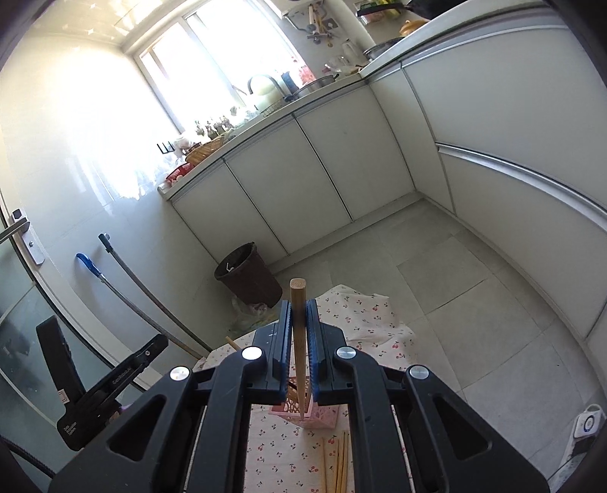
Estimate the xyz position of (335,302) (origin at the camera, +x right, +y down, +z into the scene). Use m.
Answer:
(0.091, 0.130, 0.573)

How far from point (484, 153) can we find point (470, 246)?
0.448 metres

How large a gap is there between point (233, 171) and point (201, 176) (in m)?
0.181

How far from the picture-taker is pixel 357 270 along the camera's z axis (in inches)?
41.79

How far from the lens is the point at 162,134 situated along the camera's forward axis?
51.28 inches

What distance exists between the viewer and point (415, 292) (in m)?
0.774

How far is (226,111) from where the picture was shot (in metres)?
1.463

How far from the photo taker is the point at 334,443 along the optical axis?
293mm

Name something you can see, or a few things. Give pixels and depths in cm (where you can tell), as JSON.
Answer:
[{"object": "pink basket", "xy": [324, 417], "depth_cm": 30.2}, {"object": "single wooden chopstick", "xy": [298, 334]}, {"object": "cherry-print cloth", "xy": [364, 314], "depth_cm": 52.8}]

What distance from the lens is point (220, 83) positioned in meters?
1.364

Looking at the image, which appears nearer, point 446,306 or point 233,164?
point 446,306

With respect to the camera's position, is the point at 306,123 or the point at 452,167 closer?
the point at 452,167

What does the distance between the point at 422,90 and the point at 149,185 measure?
1.302m

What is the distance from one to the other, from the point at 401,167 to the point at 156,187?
132.8 cm

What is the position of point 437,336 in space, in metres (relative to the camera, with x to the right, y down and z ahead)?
(0.421, 0.263, 0.591)

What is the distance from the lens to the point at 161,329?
25.92 inches

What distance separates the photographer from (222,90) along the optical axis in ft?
4.561

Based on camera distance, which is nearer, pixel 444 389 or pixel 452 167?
pixel 444 389
